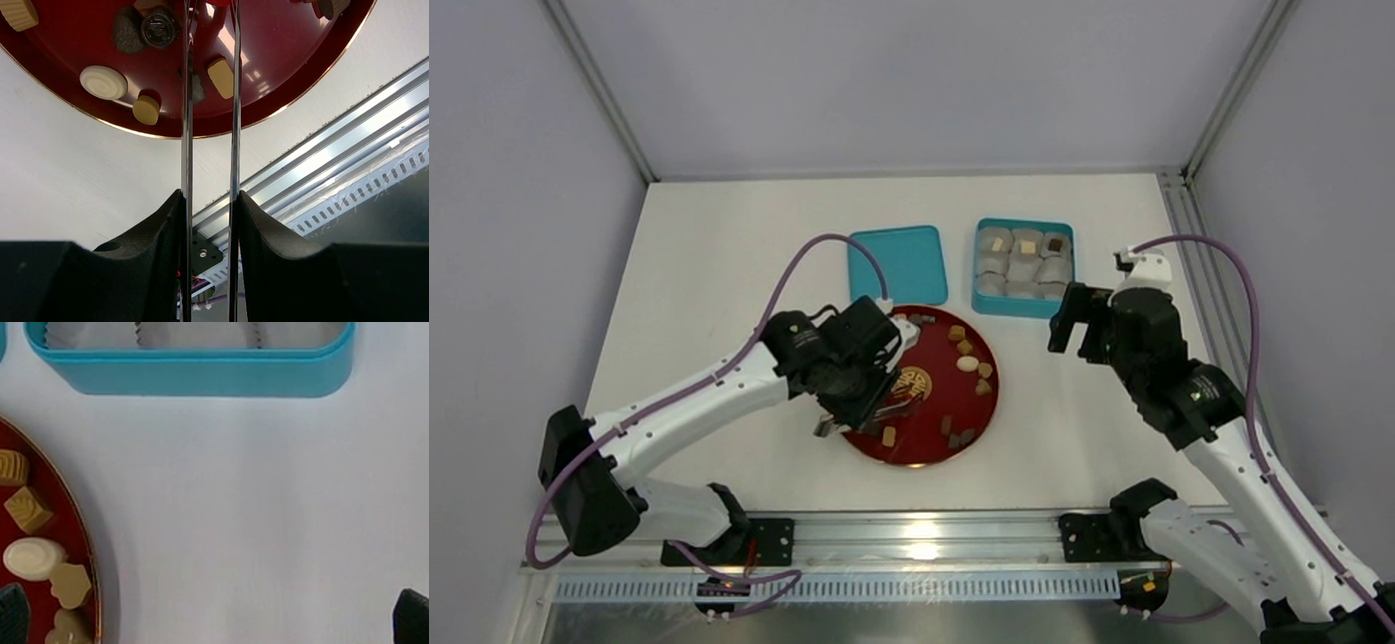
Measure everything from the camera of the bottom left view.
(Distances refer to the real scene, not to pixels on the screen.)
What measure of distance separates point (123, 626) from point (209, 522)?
3.18 inches

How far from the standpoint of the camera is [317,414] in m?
0.36

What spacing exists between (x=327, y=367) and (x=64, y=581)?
0.627 feet

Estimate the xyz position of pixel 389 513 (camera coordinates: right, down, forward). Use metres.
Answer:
(0.100, 0.017, 0.344)

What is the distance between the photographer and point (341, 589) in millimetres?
339

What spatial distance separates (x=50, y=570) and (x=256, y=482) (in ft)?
0.44

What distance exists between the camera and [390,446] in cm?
35.2

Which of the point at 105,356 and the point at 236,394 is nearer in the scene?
the point at 105,356

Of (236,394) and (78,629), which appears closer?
(78,629)

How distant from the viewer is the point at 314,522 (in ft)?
1.15

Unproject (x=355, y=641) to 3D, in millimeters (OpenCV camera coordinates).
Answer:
(78, 88, 331)

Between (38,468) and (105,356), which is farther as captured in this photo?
(38,468)

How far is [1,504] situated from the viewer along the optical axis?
15.19 inches

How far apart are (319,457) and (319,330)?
7.8 centimetres

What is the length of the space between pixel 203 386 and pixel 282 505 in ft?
0.28

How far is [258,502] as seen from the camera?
35.9 cm

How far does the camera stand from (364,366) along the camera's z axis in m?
0.37

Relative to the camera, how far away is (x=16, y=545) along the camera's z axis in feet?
1.19

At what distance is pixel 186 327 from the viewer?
1.284 ft

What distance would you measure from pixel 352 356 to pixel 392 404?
37 mm

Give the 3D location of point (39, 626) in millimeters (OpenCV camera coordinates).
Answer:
(-106, 87, 362)
